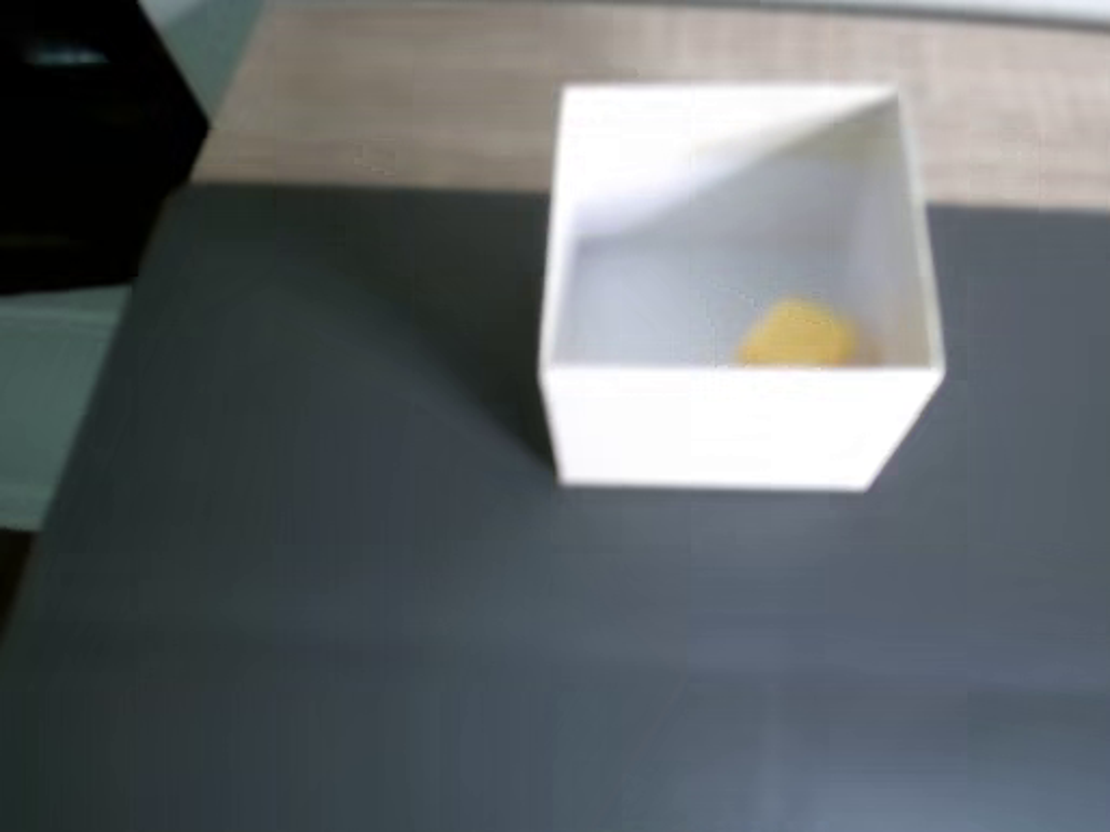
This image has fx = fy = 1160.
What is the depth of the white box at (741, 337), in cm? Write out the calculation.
Real span ≈ 19.3 cm
Opposite edges: (741, 85), (741, 487)
Span in the image = 487 - 85 = 402 px
Distance from the camera = focal length * real span / span in the image = 1160 * 19.3 / 402 = 55.7 cm
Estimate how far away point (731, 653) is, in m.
0.539
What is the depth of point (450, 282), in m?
0.638
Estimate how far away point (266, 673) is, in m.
0.520
